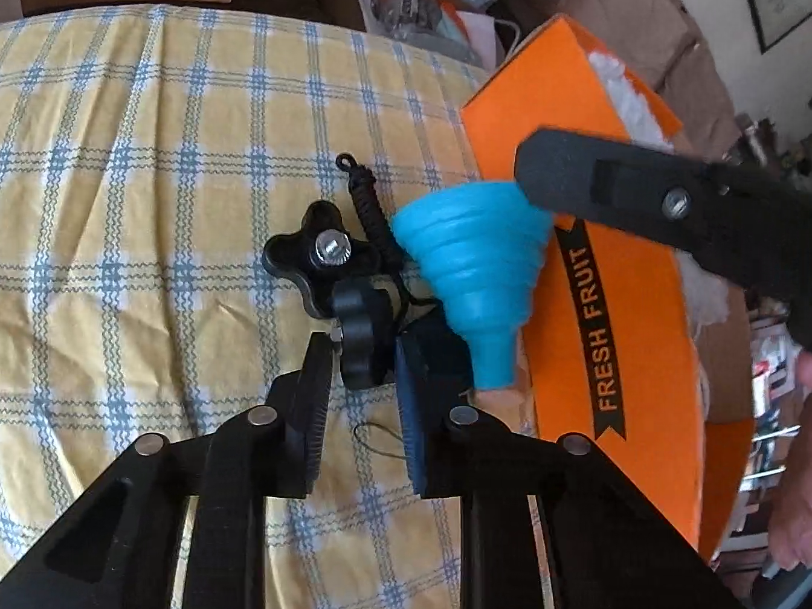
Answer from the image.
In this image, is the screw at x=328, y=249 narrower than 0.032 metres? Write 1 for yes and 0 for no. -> 1
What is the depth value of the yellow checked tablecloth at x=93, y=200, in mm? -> 111 millimetres
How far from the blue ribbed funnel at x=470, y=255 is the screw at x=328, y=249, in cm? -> 5 centimetres
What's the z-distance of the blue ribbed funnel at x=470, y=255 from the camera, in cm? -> 13 centimetres
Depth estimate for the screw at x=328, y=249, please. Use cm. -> 13 centimetres
